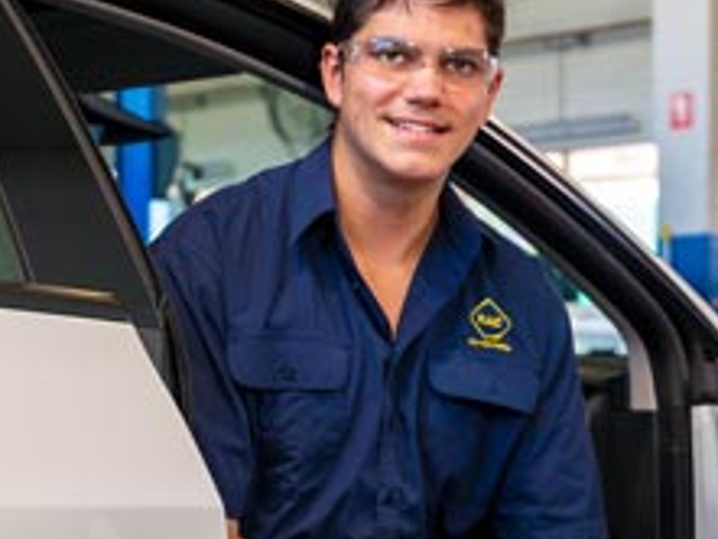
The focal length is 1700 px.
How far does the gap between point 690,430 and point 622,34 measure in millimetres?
10409

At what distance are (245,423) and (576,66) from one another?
1119cm

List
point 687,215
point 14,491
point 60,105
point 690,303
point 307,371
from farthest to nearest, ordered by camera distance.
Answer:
point 687,215
point 690,303
point 307,371
point 60,105
point 14,491

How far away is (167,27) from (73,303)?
58 centimetres

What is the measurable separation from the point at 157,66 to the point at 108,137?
14.8 inches

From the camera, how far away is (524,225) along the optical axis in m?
2.09

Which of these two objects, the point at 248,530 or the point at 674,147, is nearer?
the point at 248,530

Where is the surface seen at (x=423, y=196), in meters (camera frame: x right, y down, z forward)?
(0.07, -0.08, 1.87)

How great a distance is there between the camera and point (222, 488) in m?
1.65

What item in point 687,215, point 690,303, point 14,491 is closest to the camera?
point 14,491

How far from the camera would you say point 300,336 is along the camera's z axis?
5.72 feet

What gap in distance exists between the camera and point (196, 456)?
135cm

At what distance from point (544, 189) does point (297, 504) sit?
544mm

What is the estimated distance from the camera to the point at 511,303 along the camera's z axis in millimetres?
1914

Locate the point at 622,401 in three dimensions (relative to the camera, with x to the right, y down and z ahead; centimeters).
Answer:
(34, 17, 231)

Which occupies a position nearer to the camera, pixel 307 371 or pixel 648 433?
pixel 307 371

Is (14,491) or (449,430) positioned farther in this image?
(449,430)

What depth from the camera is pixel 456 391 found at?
1801 millimetres

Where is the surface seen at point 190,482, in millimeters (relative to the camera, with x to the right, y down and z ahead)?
(-131, 166, 1325)

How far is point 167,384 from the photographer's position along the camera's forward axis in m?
1.40

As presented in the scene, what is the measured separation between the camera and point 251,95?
15.1m

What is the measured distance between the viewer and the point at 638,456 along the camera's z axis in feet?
7.25

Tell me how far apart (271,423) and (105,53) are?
71 centimetres
